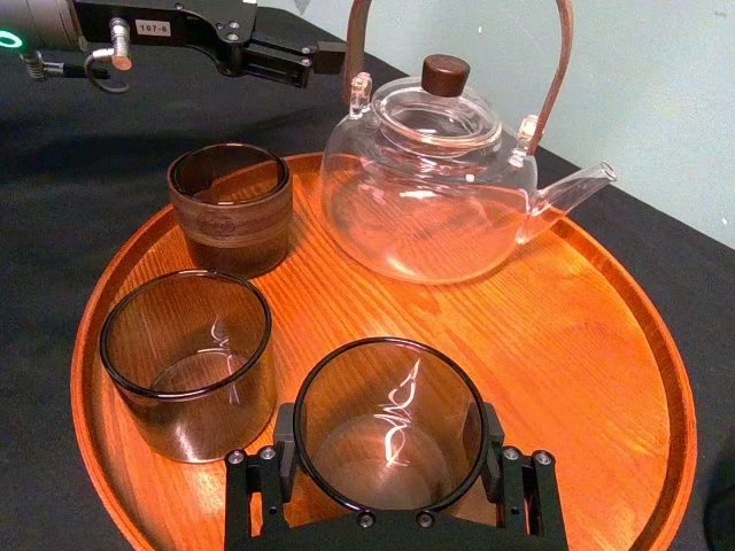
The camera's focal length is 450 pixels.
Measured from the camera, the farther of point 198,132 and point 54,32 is point 198,132.
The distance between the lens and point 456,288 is 29.6 centimeters.
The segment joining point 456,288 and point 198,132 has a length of 28.8 centimeters.
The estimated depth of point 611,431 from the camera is 23.0 centimeters.
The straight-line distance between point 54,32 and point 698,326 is 42.5 centimeters.
